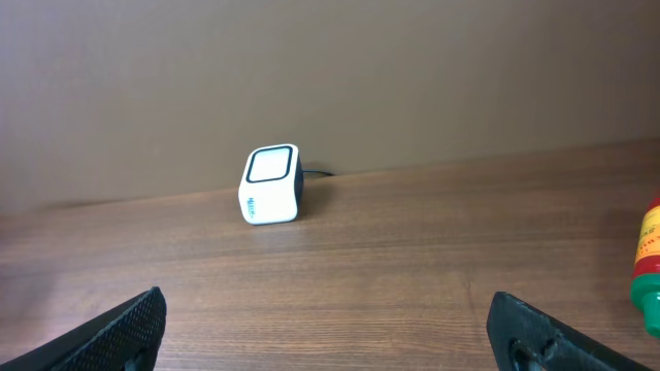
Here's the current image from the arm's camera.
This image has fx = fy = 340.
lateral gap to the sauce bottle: right 26 cm
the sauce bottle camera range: 27 cm
